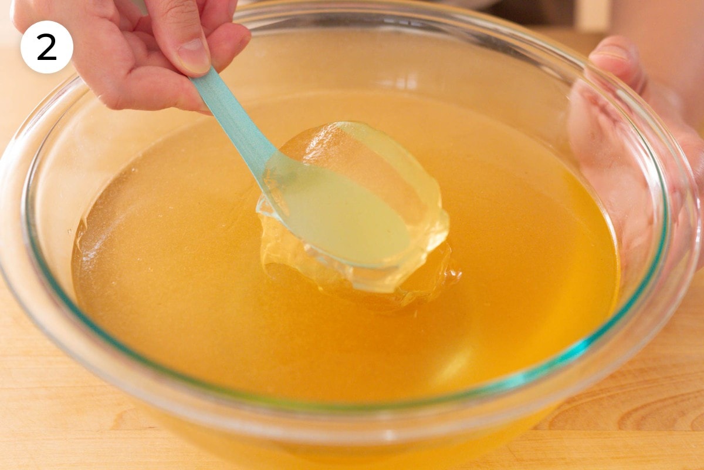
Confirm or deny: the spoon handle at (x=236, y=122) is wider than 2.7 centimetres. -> no
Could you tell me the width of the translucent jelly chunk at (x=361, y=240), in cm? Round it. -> 8 centimetres
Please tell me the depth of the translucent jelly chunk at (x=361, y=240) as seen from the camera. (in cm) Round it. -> 40 centimetres
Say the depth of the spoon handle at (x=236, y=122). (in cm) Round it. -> 44 centimetres
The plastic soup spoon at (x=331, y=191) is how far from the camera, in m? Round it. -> 0.42 metres
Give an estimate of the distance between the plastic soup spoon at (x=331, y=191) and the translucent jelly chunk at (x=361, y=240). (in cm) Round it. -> 3 centimetres
